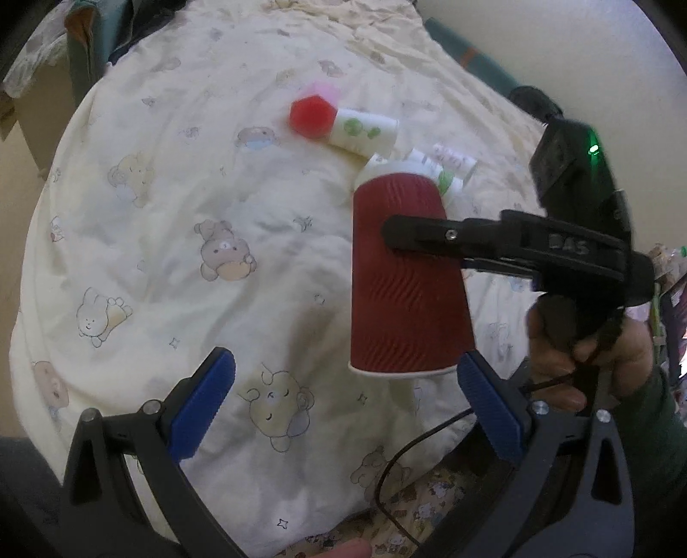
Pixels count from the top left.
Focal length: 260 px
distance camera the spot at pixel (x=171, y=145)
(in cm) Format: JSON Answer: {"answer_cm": 22.5}
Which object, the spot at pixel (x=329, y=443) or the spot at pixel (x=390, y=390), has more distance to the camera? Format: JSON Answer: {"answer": "spot at pixel (x=390, y=390)"}
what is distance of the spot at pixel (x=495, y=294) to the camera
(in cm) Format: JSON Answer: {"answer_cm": 33.6}
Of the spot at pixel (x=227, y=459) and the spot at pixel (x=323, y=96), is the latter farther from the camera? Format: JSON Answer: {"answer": true}
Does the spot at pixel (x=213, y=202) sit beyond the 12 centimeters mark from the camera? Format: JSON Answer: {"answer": true}
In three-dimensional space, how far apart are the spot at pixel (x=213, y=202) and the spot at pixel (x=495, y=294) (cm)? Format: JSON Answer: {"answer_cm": 37.3}
